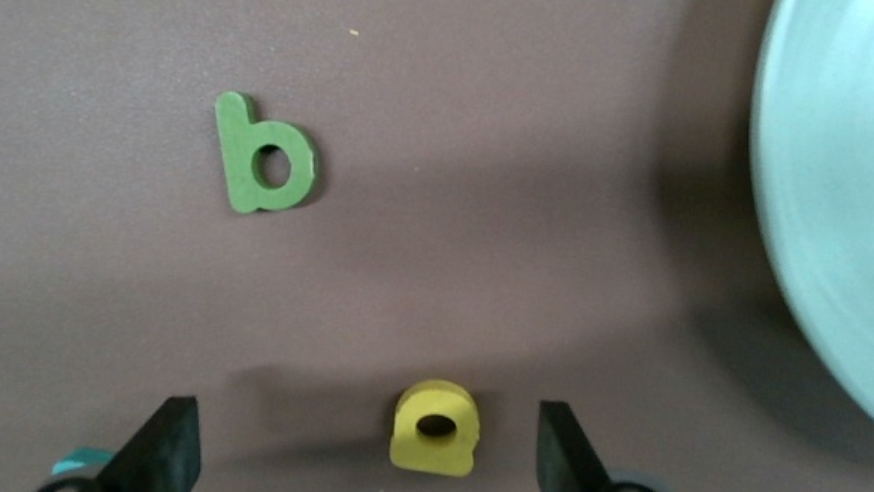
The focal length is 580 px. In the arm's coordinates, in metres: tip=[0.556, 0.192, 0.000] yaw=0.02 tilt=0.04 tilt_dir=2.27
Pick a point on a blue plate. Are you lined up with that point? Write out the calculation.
Blue plate: pixel (820, 78)
Spot straight below the gripper: (374, 407)
Error right in the image ≈ 0.119 m
Error up in the image ≈ 0.092 m
Image right, in the arm's axes = (cos(yaw), sin(yaw)) = (cos(0.02), sin(0.02)) = (1.000, 0.020)
Image up, in the arm's axes = (-sin(yaw), cos(yaw)) = (-0.020, 1.000)
Move = error right · image right + error up · image up = 0.119 · (1.000, 0.020) + 0.092 · (-0.020, 1.000) = (0.117, 0.094) m
Target = tip + move = (0.556, 0.192) + (0.117, 0.094) = (0.673, 0.286) m
Distance to move = √(0.117² + 0.094²) = 0.150 m
Lined up (within 0.02 m)? 0.150 ≥ 0.02, so no
